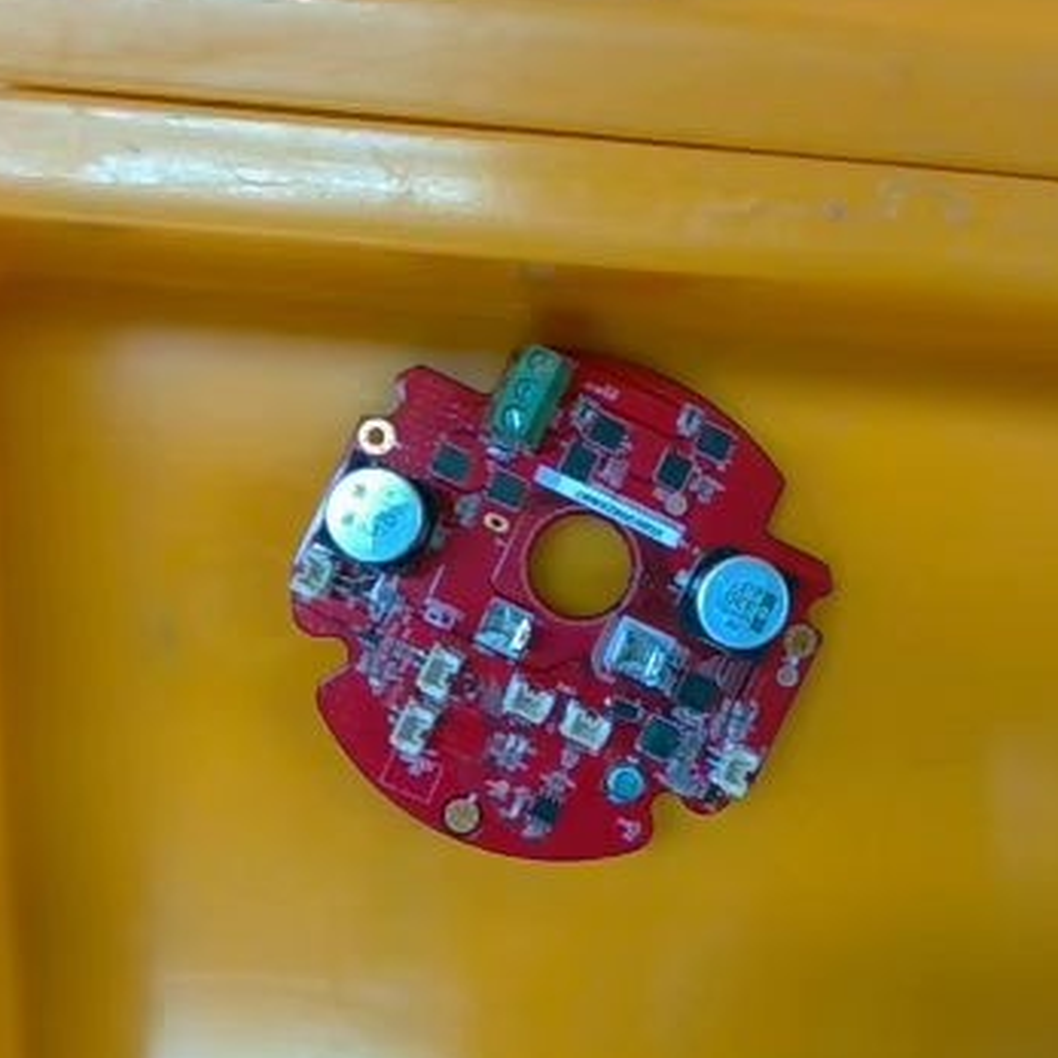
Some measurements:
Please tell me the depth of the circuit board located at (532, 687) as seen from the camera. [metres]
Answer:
Somewhere near 0.214 metres.
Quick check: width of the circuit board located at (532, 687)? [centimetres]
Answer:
9.0 centimetres or so.
